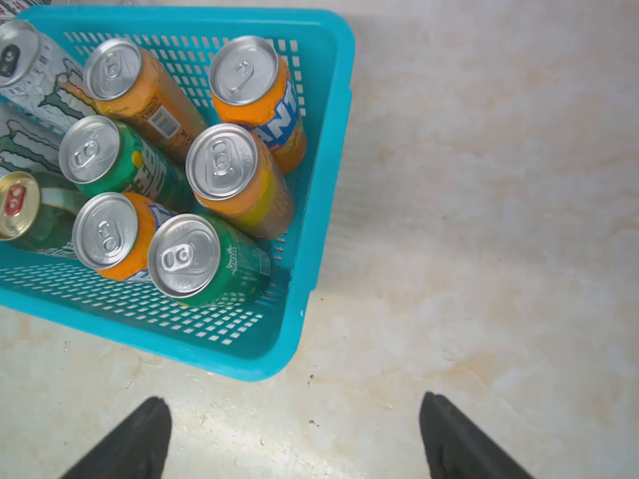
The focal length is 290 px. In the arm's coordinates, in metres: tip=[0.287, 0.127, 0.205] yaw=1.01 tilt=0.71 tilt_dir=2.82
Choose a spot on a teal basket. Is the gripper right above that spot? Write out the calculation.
Teal basket: at (239, 341)
Going straight down, the gripper lands at: (336, 336)
Error right in the image ≈ -0.065 m
Error up in the image ≈ 0.003 m
Image right, in the arm's axes = (cos(yaw), sin(yaw)) = (cos(1.01), sin(1.01)) = (0.532, 0.847)
Image up, in the arm's axes = (-sin(yaw), cos(yaw)) = (-0.847, 0.532)
Move = error right · image right + error up · image up = -0.065 · (0.532, 0.847) + 0.003 · (-0.847, 0.532) = (-0.037, -0.053) m
New position = tip + move = (0.287, 0.127) + (-0.037, -0.053) = (0.250, 0.074) m
Distance to move = √((-0.037)² + (-0.053)²) = 0.065 m
Lined up (within 0.02 m)? 0.065 ≥ 0.02, so no
